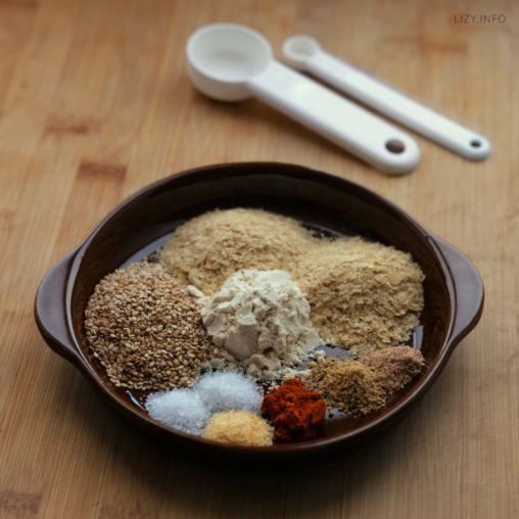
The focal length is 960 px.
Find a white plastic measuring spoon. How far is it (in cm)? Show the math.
Location: (292, 95)
Opposite edges: (190, 40), (417, 162)
Span in pixels = √((417 - 190)² + (162 - 40)²) = 258 px
Physical span ≈ 12.4 cm
Distance = focal length · physical span / span in pixels = 960 · 12.4 / 258 = 46.1 cm
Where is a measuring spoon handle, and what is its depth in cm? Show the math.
Location: (398, 107)
Opposite edges: (309, 58), (488, 154)
Span in pixels = √((488 - 309)² + (154 - 58)²) = 203 px
Physical span ≈ 9.9 cm
Distance = focal length · physical span / span in pixels = 960 · 9.9 / 203 = 46.8 cm
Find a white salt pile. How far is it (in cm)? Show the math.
Location: (204, 402)
Opposite edges: (149, 414), (260, 389)
Span in pixels = √((260 - 149)² + (414 - 389)²) = 114 px
Physical span ≈ 4.2 cm
Distance = focal length · physical span / span in pixels = 960 · 4.2 / 114 = 35.4 cm
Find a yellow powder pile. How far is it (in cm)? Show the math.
Location: (233, 245)
Opposite edges: (159, 257), (309, 233)
Span in pixels = √((309 - 159)² + (257 - 233)²) = 152 px
Physical span ≈ 6.2 cm
Distance = focal length · physical span / span in pixels = 960 · 6.2 / 152 = 39.2 cm
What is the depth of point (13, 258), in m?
0.412
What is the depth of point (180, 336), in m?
0.367
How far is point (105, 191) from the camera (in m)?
0.438
